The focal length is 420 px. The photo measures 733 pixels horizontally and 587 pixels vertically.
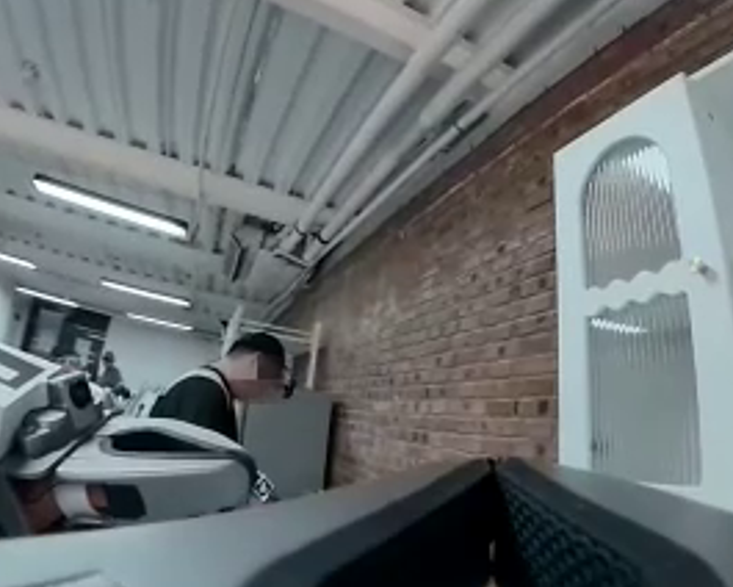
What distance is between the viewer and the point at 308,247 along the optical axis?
3120mm

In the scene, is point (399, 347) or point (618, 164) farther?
point (399, 347)

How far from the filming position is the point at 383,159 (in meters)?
1.906

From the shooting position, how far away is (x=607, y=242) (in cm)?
56.8

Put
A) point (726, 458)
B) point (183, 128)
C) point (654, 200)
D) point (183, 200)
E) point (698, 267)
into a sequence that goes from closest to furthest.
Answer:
point (726, 458), point (698, 267), point (654, 200), point (183, 128), point (183, 200)

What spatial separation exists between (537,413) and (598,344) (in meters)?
0.559

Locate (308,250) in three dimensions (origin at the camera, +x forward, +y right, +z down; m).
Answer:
(3.160, -0.431, -0.311)

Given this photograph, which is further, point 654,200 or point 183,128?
point 183,128

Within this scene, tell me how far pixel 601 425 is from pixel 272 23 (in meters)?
1.966

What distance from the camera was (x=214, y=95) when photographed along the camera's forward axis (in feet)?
6.882

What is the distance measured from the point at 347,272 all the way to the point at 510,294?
187.9 centimetres

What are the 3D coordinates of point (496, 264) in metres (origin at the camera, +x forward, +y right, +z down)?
(1.372, 0.436, -0.098)

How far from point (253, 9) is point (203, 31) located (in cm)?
32.9

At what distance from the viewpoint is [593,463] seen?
1.704 ft

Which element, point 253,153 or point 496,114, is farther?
point 253,153

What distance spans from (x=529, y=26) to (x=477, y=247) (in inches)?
31.27

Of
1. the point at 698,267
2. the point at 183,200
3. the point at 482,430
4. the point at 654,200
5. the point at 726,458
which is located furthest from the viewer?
the point at 183,200

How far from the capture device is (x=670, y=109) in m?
0.468

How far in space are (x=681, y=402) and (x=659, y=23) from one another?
1072 mm

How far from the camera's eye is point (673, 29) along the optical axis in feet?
2.560

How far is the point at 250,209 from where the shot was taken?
3237 mm

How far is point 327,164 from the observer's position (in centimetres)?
274.0

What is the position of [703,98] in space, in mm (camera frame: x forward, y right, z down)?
(455, 497, -303)
